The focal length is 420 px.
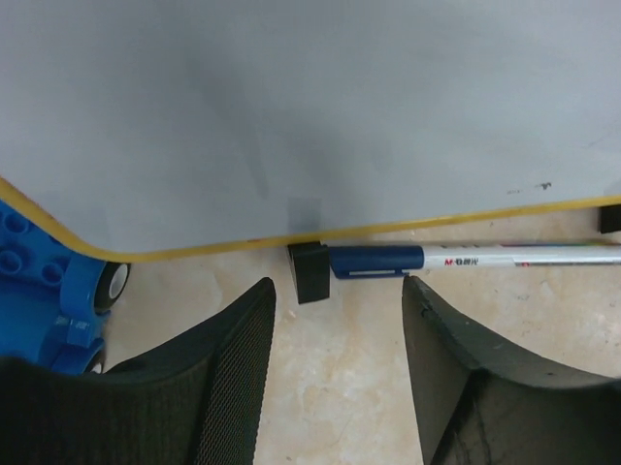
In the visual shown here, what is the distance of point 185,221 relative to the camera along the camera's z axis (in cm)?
14.2

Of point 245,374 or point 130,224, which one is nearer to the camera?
point 245,374

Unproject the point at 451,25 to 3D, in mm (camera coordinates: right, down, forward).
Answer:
(28, -42, 82)

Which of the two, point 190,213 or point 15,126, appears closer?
point 15,126

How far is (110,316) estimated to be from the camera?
0.194m

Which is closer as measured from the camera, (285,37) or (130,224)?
(285,37)

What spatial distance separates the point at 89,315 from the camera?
166mm

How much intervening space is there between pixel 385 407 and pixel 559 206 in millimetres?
124

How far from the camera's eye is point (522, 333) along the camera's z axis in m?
0.198

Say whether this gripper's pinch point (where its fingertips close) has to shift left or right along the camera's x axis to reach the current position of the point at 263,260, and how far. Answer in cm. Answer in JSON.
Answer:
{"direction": "left", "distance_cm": 3.1}

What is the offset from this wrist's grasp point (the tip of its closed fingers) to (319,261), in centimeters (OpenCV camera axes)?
(-0.7, -0.9, 0.9)

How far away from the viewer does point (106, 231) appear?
0.467ft

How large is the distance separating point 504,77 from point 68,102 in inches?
3.86

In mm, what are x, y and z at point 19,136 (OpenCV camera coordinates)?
(-67, -22, 101)

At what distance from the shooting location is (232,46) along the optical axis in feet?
0.272

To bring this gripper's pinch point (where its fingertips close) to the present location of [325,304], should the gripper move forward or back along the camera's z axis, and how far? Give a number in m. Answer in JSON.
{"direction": "forward", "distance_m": 0.045}

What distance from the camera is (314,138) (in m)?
0.110

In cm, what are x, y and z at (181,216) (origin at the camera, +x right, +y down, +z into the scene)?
(-4.1, -0.5, 13.9)

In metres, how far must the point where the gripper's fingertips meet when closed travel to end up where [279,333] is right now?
0.061

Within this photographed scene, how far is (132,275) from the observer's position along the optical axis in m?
0.191

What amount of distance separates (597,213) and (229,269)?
0.172 m

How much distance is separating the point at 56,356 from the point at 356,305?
0.125m

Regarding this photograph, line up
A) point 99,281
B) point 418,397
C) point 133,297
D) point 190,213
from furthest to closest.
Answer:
point 133,297 → point 99,281 → point 190,213 → point 418,397

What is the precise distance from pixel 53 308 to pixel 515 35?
0.577 feet

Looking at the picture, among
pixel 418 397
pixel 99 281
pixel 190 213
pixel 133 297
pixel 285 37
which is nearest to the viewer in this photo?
pixel 285 37

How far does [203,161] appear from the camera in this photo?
0.375 feet

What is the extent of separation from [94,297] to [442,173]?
13.5 centimetres
